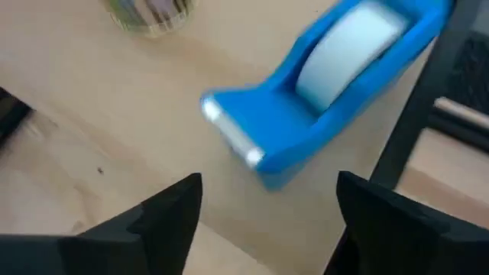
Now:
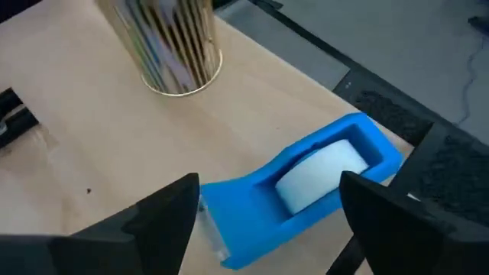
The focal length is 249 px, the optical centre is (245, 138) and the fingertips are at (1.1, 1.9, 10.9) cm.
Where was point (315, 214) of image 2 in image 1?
[350, 101]
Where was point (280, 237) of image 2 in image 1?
[315, 140]
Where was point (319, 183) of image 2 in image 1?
[346, 64]
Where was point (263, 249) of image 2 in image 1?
[300, 153]
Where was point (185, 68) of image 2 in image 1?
out of view
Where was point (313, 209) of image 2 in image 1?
[346, 96]
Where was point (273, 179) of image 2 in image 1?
[291, 79]
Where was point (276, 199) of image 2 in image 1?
[300, 101]
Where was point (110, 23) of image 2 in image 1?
out of view
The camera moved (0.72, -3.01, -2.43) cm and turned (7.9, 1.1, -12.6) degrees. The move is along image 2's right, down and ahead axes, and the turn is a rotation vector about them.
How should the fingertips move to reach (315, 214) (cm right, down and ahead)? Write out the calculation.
Match in image 1: (350, 101)
Lens distortion: small
Corrected for the turn = (350, 101) rotated by (-7.9, -1.1, 12.6) degrees = (346, 158)
Disparity in y = 158 - 214 = -56 px
Pixels from centre = 158 - 138 = 20 px
Depth = (focal length * move down - pixels from centre * move ahead) / disparity = (249 * (-3.01) - 20 * (-2.43)) / (-56) = (-749.49 - (-48.6)) / (-56) = -700.89 / (-56) = 12.5 cm
Right of the camera = (x - centre x) * depth / focal length = (315 - 245) * 12.5 / 249 = 3.5 cm
Down from the camera = (y - centre y) * depth / focal length = (214 - 138) * 12.5 / 249 = 3.8 cm
From the fingertips = (right, down, depth) - fingertips = (3.5, 3.8, 12.5) - (1.1, 1.9, 10.9) = (2.4, 1.9, 1.6) cm
Between the fingers? no
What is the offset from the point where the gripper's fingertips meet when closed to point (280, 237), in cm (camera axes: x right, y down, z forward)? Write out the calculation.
Match in image 1: (315, 140)
Lens distortion: small
Corrected for the turn = (315, 140) rotated by (-7.9, -1.1, 12.6) degrees = (305, 189)
Disparity in y = 189 - 237 = -48 px
Pixels from centre = 189 - 138 = 51 px
Depth = (focal length * move down - pixels from centre * move ahead) / disparity = (249 * (-3.01) - 51 * (-2.43)) / (-48) = (-749.49 - (-123.93)) / (-48) = -625.56 / (-48) = 13.0 cm
Right of the camera = (x - centre x) * depth / focal length = (280 - 245) * 13.0 / 249 = 1.8 cm
Down from the camera = (y - centre y) * depth / focal length = (237 - 138) * 13.0 / 249 = 5.2 cm
From the fingertips = (right, down, depth) - fingertips = (1.8, 5.2, 13.0) - (1.1, 1.9, 10.9) = (0.7, 3.3, 2.1) cm
Between the fingers? no
